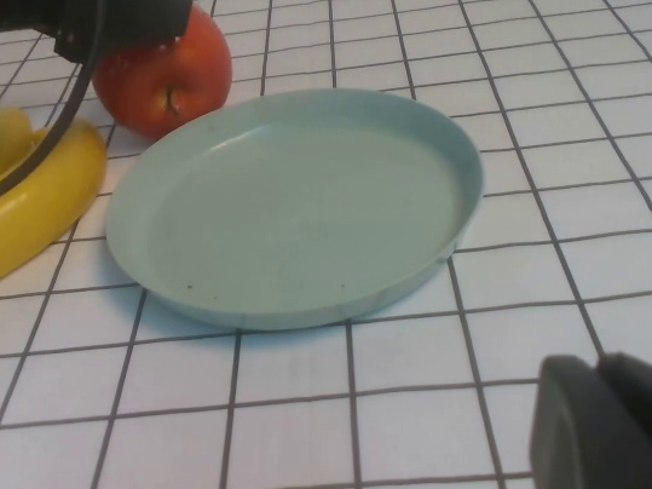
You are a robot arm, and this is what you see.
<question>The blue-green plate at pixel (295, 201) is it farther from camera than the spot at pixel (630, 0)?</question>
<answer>nope</answer>
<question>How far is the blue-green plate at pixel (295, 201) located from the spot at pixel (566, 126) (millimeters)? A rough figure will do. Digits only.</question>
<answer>166</answer>
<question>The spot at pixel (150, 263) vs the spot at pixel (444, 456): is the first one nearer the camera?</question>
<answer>nope</answer>
